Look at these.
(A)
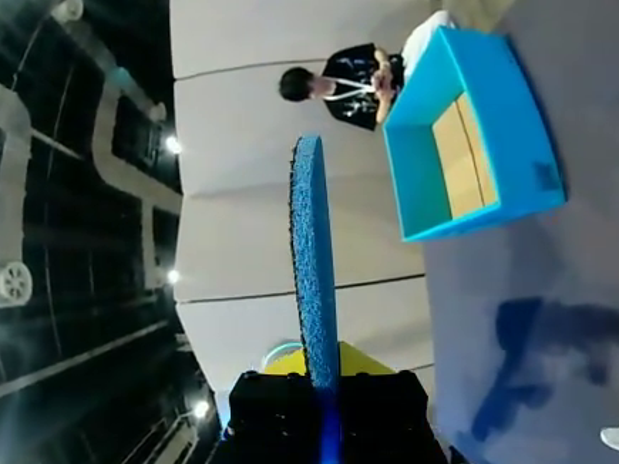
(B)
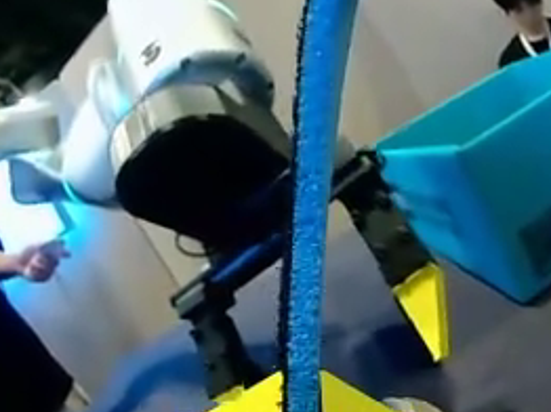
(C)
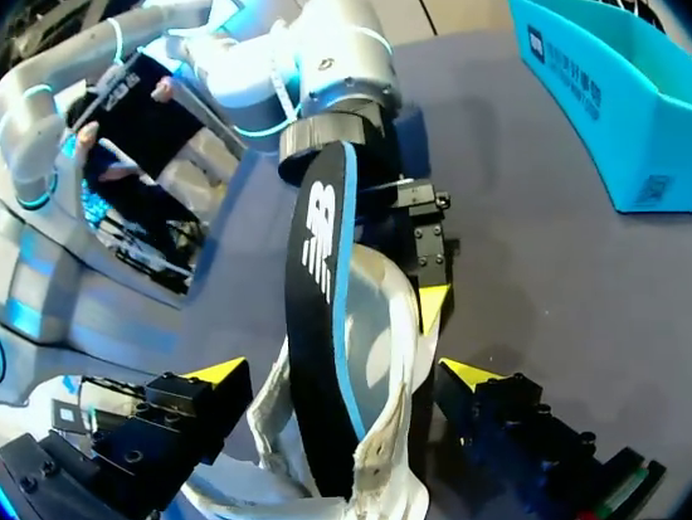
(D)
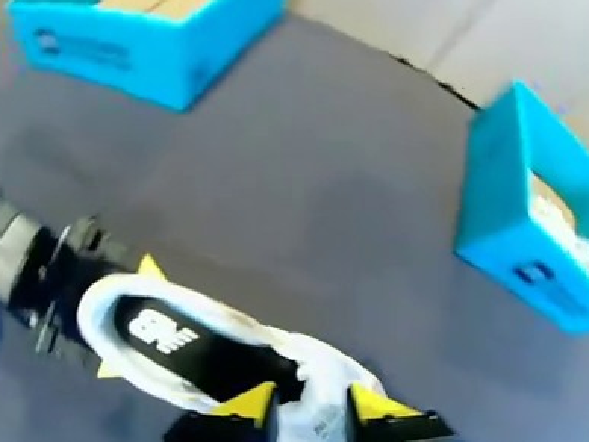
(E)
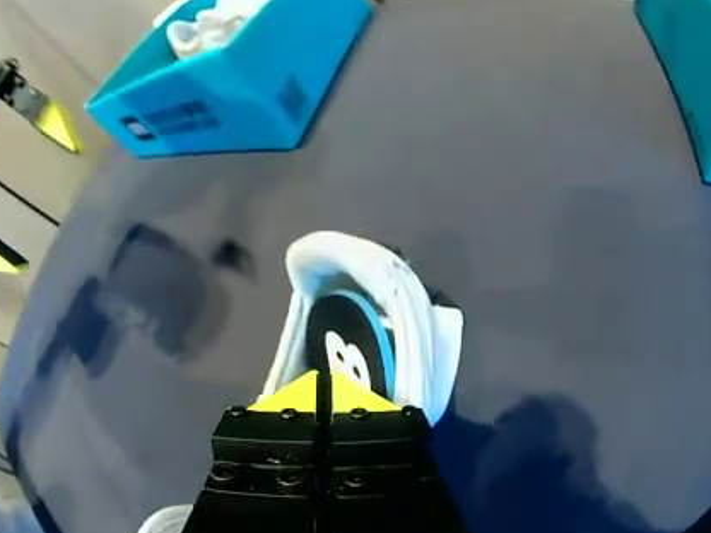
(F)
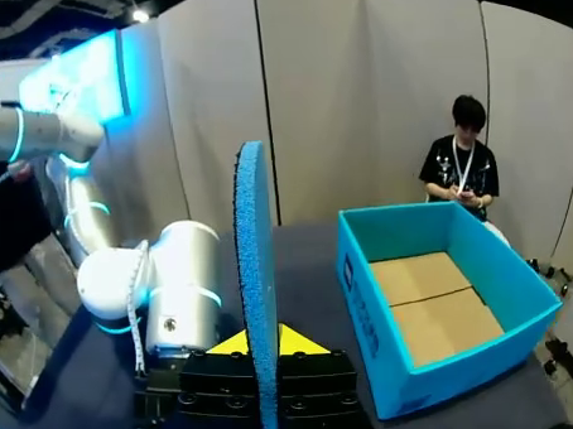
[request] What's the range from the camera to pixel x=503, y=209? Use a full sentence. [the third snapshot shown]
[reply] Along the camera's viewing axis, pixel x=503, y=209 is 0.22 m out.
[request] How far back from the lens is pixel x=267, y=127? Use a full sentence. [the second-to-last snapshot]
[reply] From where the picture was taken, pixel x=267, y=127 is about 0.35 m away.
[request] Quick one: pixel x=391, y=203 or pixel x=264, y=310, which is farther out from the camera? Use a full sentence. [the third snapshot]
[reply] Of the two, pixel x=264, y=310 and pixel x=391, y=203, the farther is pixel x=264, y=310.
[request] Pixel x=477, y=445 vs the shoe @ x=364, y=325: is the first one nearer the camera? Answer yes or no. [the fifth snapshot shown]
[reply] No.
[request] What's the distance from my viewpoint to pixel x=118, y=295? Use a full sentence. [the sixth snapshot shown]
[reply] Pixel x=118, y=295 sits 0.28 m from the camera.
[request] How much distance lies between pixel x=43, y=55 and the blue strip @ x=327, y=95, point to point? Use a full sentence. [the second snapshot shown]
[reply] distance from pixel x=43, y=55 to the blue strip @ x=327, y=95 is roughly 7.01 m
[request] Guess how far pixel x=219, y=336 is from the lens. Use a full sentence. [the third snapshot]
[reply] Relative to the camera, pixel x=219, y=336 sits at a depth of 0.34 m.
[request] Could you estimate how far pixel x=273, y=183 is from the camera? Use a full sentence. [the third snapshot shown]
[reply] Pixel x=273, y=183 is at a depth of 0.44 m.
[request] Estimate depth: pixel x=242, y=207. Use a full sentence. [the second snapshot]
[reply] The camera sees pixel x=242, y=207 at a depth of 0.22 m.
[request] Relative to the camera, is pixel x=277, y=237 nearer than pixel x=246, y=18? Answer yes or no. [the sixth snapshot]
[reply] Yes.
